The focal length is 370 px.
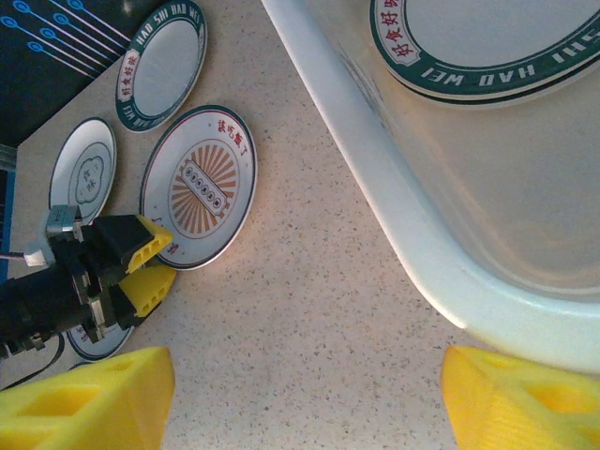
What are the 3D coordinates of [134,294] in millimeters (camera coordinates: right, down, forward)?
(-167, 66, 366)

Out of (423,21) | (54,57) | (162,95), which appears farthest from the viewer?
(54,57)

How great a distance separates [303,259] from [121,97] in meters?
0.378

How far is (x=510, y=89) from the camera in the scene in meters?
0.221

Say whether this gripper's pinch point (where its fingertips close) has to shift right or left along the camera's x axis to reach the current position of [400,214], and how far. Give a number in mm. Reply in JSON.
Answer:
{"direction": "right", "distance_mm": 25}

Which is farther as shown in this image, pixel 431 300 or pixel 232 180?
pixel 232 180

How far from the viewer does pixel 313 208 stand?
32.5 cm

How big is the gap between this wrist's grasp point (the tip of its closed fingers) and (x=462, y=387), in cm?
3.7

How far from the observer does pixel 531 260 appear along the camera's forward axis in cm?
22.9

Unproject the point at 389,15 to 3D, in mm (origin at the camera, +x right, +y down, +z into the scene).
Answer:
(67, -163, 278)

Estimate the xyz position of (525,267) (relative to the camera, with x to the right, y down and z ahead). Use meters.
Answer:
(0.142, 0.025, 0.230)

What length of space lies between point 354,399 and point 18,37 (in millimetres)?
643

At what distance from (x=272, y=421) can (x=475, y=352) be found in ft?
0.896

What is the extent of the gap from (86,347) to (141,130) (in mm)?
283

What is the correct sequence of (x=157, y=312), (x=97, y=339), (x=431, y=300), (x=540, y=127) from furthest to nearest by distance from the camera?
1. (x=157, y=312)
2. (x=97, y=339)
3. (x=540, y=127)
4. (x=431, y=300)

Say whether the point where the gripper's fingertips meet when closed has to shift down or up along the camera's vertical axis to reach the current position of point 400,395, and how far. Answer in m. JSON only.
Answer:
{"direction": "down", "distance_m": 0.083}

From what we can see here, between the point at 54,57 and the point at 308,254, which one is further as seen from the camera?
the point at 54,57

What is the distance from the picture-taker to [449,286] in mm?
87

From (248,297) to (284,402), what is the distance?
0.097 meters

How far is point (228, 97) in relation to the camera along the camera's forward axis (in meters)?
0.411

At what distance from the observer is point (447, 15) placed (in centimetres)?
26.9

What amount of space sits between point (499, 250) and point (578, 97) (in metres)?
0.107

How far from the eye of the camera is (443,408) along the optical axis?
0.795ft

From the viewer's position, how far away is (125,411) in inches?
2.80

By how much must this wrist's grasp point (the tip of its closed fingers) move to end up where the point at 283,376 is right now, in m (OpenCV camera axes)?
(-0.017, 0.092, 0.220)

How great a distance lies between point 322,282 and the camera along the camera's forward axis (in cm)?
30.8

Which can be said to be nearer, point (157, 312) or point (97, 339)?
point (97, 339)
